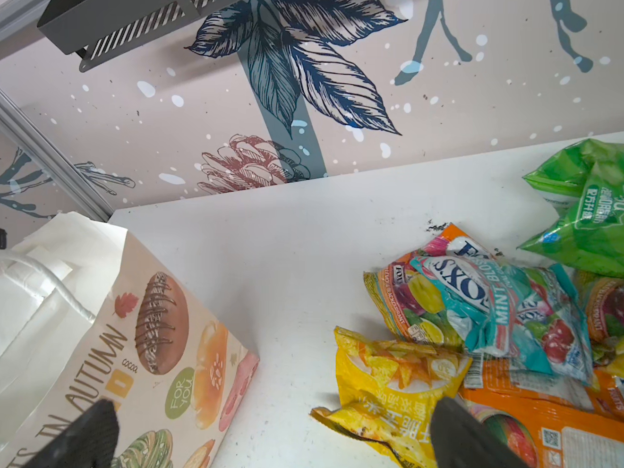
closest between the surface at (x=55, y=113) and the surface at (x=390, y=327): surface at (x=390, y=327)
the surface at (x=440, y=58) camera range (cm): 47
farther from lens, the surface at (x=483, y=284) or the surface at (x=195, y=351): surface at (x=483, y=284)
distance the surface at (x=195, y=351) to the surface at (x=538, y=336) (cm): 29
viewer distance to the surface at (x=69, y=70) (cm): 55
the surface at (x=538, y=336) distance to camera (cm): 29
